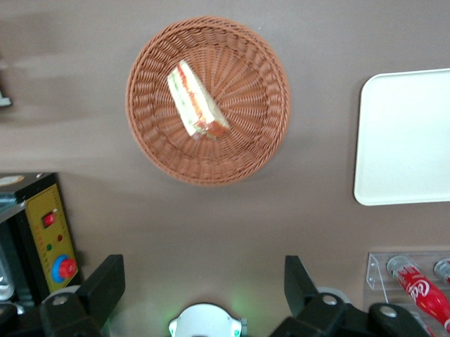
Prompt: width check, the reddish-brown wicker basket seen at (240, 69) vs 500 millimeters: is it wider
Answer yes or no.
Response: no

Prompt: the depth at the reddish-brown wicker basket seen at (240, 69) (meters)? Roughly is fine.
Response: about 0.50 meters

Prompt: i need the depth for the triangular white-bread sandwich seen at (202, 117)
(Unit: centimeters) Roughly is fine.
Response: about 42 centimeters

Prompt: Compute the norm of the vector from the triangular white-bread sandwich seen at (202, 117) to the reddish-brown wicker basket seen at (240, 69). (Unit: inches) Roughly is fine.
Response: about 6 inches

